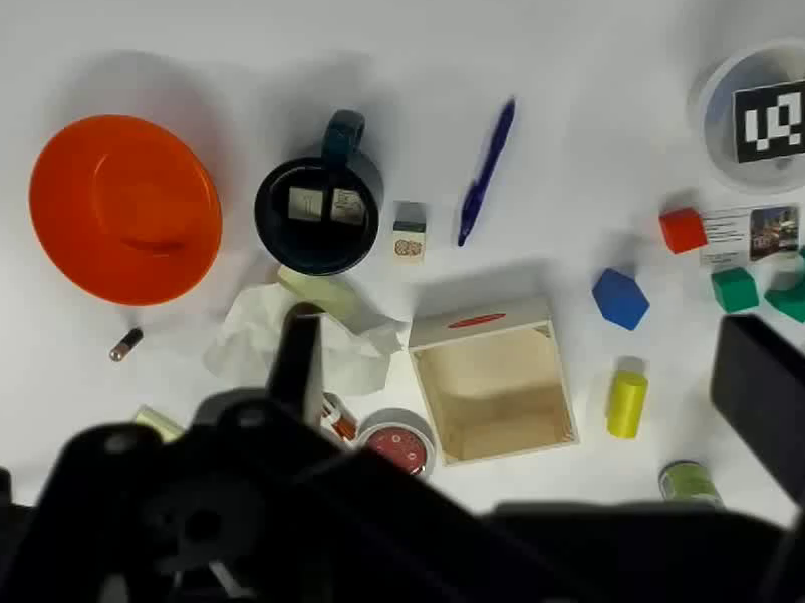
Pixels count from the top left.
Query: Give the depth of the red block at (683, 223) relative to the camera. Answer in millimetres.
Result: 641 mm
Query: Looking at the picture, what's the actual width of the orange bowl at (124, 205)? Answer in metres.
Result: 0.172 m
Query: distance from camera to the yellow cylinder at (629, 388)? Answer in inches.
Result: 27.7 in
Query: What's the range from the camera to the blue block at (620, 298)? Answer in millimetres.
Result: 643 mm
